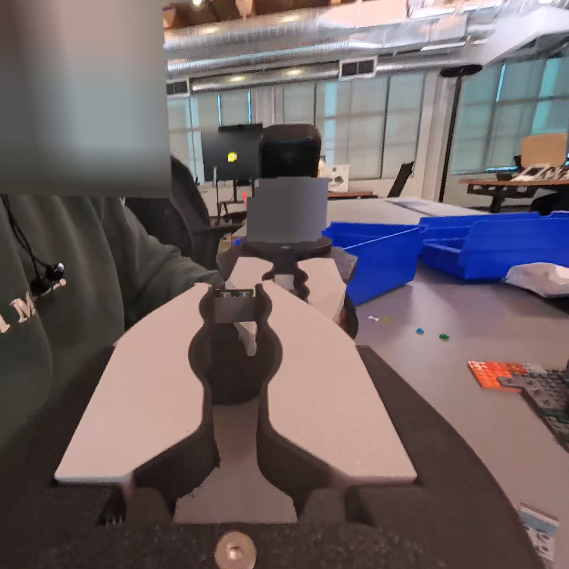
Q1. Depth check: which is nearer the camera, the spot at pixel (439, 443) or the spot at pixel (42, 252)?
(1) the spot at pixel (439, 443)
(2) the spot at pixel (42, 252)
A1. (1)

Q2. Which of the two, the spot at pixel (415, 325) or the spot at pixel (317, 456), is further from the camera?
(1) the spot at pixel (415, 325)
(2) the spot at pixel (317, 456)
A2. (1)

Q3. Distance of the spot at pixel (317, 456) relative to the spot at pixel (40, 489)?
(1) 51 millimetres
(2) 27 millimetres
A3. (1)

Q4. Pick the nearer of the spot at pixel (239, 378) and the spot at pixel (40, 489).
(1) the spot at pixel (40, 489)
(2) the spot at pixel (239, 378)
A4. (1)

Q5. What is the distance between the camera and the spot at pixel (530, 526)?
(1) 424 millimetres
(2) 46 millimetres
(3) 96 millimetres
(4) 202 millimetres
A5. (4)

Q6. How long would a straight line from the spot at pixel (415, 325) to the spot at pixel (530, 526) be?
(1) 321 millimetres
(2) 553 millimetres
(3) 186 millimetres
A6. (1)

